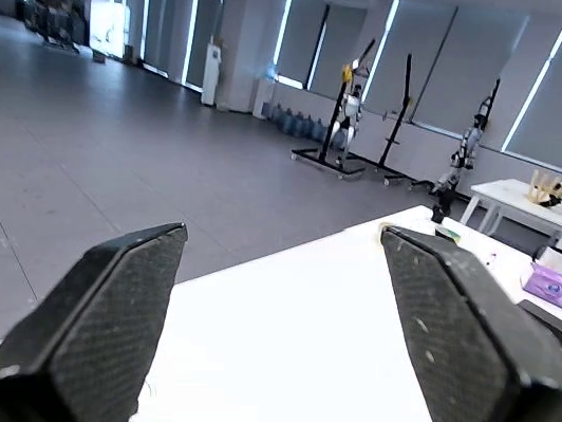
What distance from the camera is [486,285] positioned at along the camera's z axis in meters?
0.06

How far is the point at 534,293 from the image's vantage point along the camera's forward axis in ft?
2.65

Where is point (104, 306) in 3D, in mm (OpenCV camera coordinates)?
(-33, 18, 62)

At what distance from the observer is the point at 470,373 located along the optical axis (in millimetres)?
59

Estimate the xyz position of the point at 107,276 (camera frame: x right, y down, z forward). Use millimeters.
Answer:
(-34, 13, 64)

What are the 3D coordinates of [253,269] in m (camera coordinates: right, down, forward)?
(-0.053, 0.110, 0.603)

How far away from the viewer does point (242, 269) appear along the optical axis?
1.954 ft

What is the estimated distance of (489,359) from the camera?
0.183 feet

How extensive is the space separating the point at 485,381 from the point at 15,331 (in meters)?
0.08

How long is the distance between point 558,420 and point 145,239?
0.09 m

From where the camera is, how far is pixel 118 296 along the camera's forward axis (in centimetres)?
6.6

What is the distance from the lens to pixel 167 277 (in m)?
0.09

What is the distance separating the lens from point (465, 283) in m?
0.06

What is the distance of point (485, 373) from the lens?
0.06m
